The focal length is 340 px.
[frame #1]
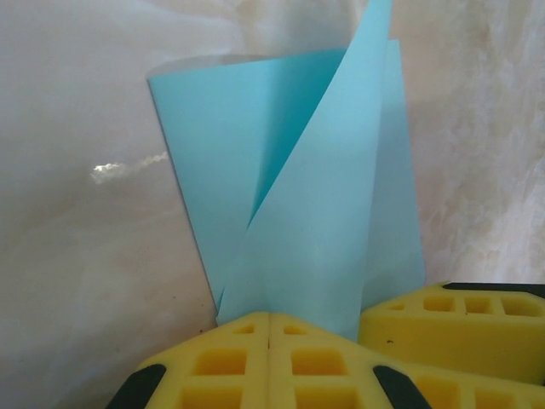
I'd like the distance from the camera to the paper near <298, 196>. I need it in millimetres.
84
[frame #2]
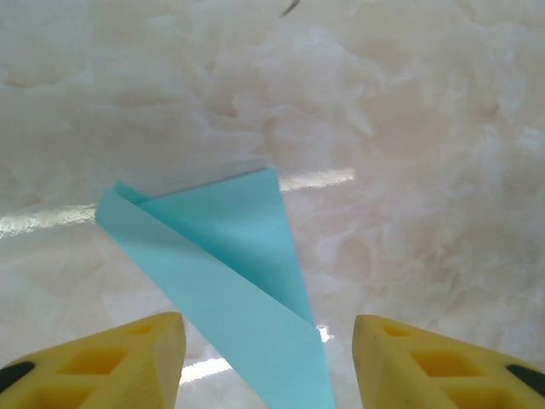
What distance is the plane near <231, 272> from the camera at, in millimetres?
152
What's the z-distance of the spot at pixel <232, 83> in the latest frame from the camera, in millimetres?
147
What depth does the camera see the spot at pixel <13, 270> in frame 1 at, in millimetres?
60
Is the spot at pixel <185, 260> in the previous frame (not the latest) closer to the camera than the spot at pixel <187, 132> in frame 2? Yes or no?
yes
